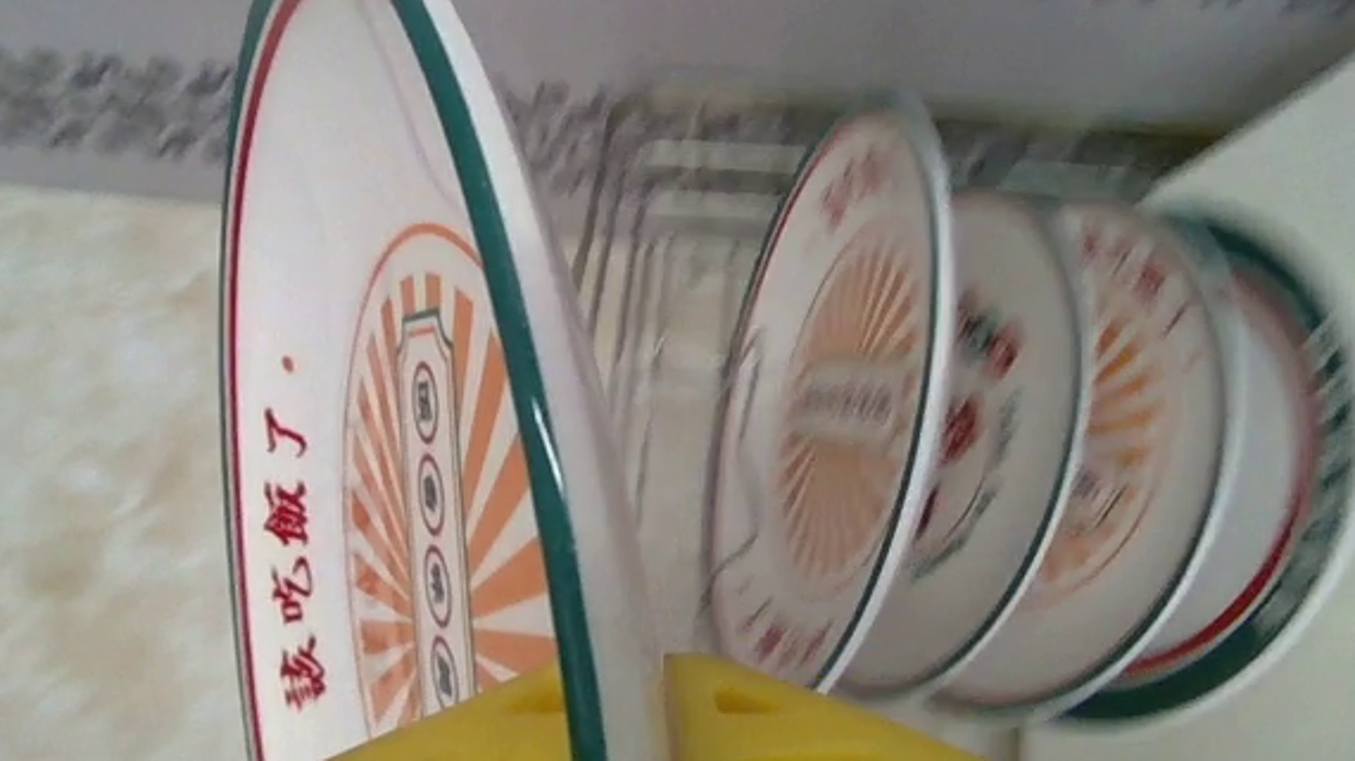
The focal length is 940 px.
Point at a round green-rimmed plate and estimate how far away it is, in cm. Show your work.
Pixel: (1282, 545)
Endpoints: (1191, 711), (1288, 253)
Span in the image = √((1288 − 1191)² + (711 − 253)²) = 468 px
Real span ≈ 13.4 cm
Depth = focal length × real span ÷ span in the image = 940 × 13.4 ÷ 468 = 26.9 cm
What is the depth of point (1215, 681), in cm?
25.1
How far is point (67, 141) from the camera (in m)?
0.477
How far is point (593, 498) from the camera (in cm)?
5.9
